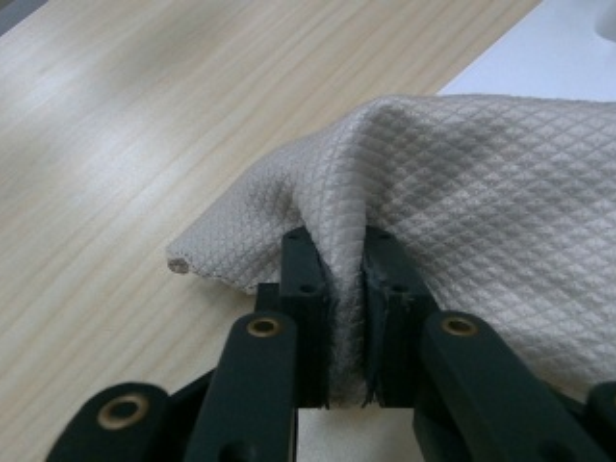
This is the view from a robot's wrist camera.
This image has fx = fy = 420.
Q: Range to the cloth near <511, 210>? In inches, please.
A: 3
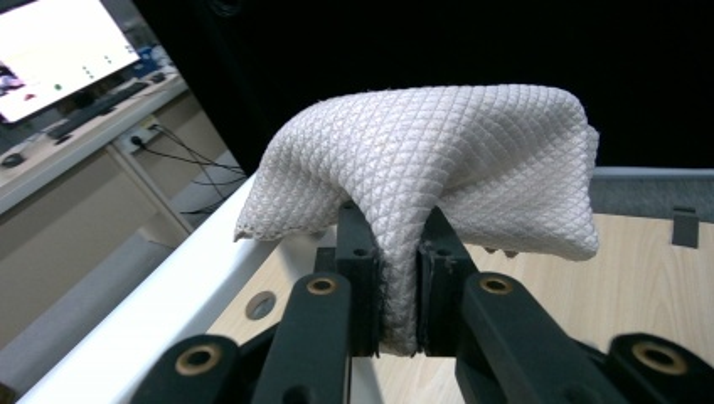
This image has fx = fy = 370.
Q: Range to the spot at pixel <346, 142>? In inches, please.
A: 4
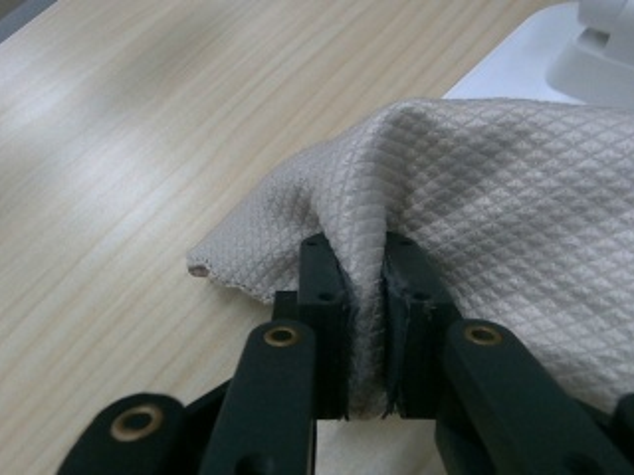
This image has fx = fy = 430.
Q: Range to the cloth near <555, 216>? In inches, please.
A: 3
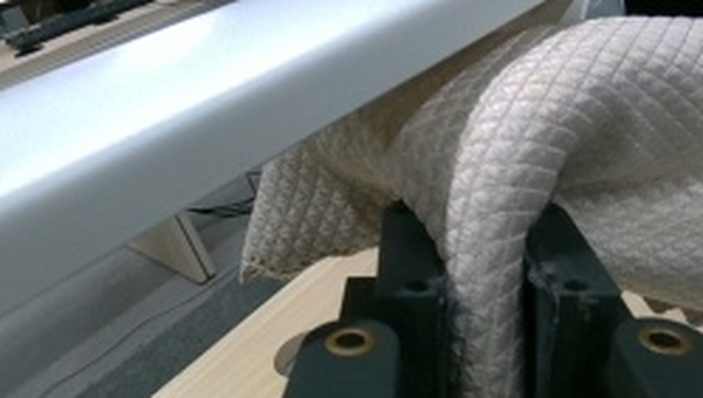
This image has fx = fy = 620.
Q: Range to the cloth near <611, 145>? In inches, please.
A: 4
